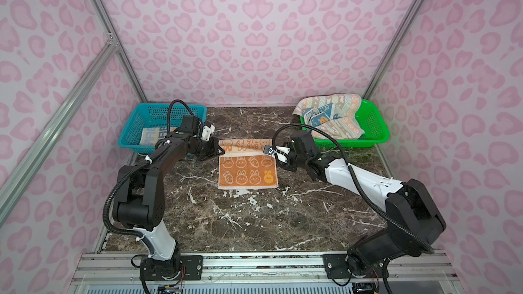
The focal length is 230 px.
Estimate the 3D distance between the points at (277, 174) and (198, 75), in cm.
60.8
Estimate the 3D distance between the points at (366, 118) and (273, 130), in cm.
46.5
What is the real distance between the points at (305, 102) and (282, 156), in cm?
44.3
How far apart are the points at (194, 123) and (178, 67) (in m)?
0.429
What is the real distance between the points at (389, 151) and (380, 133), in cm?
11.8
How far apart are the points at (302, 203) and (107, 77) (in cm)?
94.4
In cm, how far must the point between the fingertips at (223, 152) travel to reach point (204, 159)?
9.7
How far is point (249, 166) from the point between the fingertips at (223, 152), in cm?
14.9
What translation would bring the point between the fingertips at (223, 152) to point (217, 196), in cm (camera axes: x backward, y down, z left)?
0.6, 17.7, 2.5
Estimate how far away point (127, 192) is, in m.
0.483
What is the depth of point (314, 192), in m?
0.919
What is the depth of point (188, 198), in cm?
90.5
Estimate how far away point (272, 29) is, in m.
0.951
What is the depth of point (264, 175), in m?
0.961
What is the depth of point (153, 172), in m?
0.490
